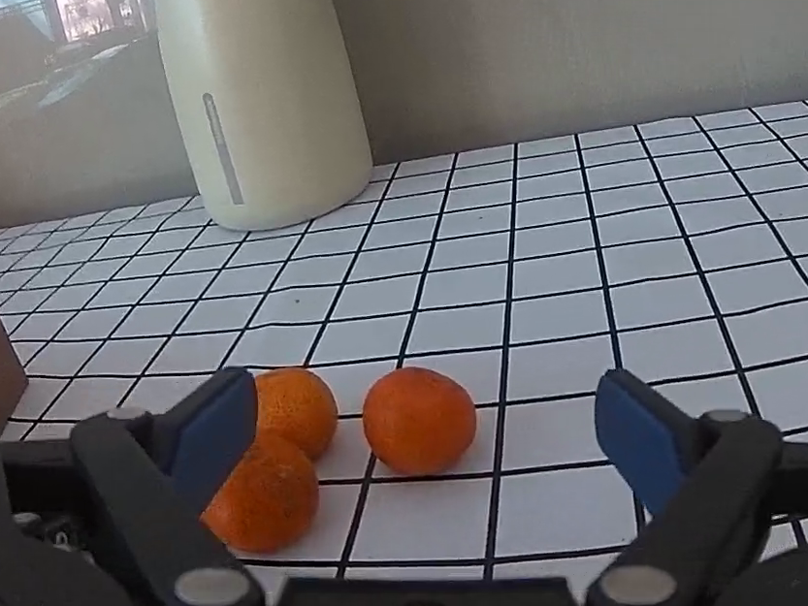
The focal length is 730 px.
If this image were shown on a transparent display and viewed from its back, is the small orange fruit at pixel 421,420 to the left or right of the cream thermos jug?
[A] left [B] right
A

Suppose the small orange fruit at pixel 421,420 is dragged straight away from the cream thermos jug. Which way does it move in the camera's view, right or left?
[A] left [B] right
B

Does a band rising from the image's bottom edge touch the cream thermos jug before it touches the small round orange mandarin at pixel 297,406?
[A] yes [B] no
B

